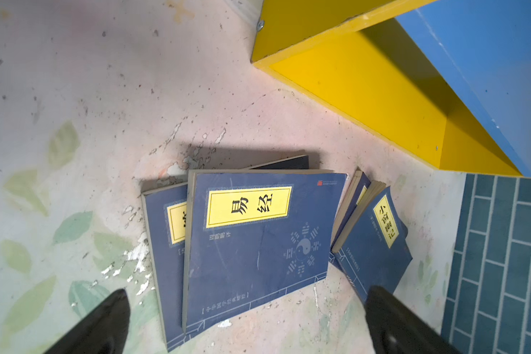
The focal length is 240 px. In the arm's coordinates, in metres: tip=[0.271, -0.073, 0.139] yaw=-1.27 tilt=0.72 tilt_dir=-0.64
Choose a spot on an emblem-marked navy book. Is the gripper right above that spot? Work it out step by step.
Emblem-marked navy book: at (259, 216)
Where the gripper would land: (155, 219)
Error right in the picture ≈ 0.092 m
Error up in the picture ≈ -0.010 m
Picture right, in the arm's axes = (cos(yaw), sin(yaw)) = (cos(-1.27), sin(-1.27)) = (0.296, -0.955)
Picture up, in the arm's axes = (-sin(yaw), cos(yaw)) = (0.955, 0.296)
Move = error right · picture right + error up · picture up = 0.092 · (0.296, -0.955) + (-0.010) · (0.955, 0.296) = (0.018, -0.091) m
Target = tip + move = (0.271, -0.073) + (0.018, -0.091) = (0.289, -0.164) m
Length of the move = √(0.018² + (-0.091)²) = 0.093 m
Lined up (within 0.02 m)? 0.093 ≥ 0.02, so no
